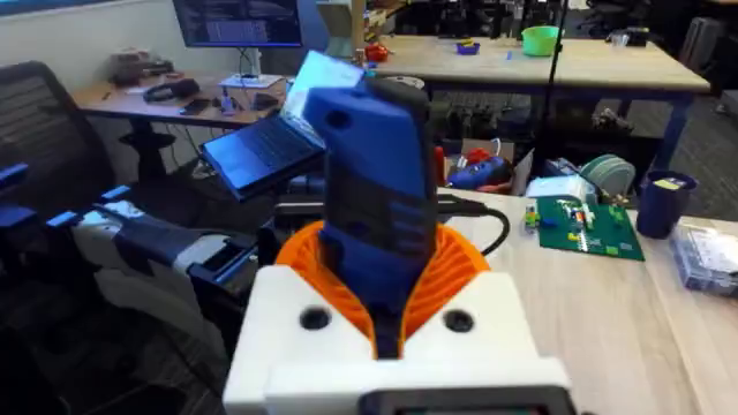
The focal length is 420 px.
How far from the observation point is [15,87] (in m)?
1.54

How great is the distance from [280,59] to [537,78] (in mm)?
1375

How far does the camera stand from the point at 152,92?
1845 mm

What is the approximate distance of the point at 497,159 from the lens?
1.07 m

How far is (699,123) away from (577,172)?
117.99 inches

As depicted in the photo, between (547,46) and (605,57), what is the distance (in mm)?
289

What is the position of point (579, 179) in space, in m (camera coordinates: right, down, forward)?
(0.430, -0.047, 0.884)

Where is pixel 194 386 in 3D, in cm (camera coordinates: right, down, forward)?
(-63.3, 65.3, 148.3)

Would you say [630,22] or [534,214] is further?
[630,22]

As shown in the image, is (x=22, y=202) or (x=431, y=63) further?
(x=431, y=63)

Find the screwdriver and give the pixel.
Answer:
(375,173)

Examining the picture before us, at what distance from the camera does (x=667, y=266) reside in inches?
25.40

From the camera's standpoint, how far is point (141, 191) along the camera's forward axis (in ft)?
5.90

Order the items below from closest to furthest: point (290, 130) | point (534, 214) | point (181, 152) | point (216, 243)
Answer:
point (216, 243)
point (534, 214)
point (290, 130)
point (181, 152)

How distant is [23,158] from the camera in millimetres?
1529

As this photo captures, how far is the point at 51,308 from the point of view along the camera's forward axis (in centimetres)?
181.0

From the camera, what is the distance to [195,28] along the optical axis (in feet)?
6.17

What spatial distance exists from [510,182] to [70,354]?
5.611ft
